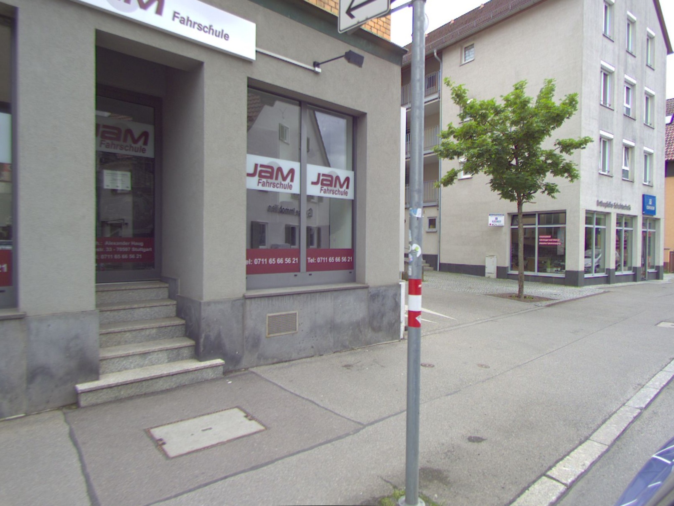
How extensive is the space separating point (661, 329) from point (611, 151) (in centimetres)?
1241

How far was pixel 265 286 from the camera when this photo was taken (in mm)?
5125

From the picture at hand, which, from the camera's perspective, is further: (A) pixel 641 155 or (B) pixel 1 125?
(A) pixel 641 155

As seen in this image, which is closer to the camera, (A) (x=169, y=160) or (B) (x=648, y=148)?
(A) (x=169, y=160)

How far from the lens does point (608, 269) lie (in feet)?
58.4

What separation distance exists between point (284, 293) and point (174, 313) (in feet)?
4.29

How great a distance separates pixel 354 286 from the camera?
5.85 meters

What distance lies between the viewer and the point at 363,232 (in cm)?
611

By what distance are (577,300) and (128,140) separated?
11.7m

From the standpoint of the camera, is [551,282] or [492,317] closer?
[492,317]

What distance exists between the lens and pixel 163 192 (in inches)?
210

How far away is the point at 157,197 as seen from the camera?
5.29 metres

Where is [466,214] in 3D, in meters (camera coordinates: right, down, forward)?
(6.23, -1.77, 20.24)

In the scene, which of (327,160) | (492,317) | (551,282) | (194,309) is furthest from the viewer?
(551,282)

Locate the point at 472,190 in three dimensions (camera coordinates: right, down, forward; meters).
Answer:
(6.43, -2.87, 19.92)

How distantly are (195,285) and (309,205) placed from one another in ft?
5.81

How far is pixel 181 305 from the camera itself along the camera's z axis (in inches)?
191

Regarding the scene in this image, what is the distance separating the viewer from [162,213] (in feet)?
17.6

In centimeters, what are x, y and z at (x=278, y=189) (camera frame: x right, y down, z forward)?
(-74, -78, 527)

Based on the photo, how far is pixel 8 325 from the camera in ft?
10.8

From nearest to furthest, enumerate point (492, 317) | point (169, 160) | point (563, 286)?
point (169, 160)
point (492, 317)
point (563, 286)

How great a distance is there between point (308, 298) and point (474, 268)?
52.8 ft

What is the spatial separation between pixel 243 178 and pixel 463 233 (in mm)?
17277
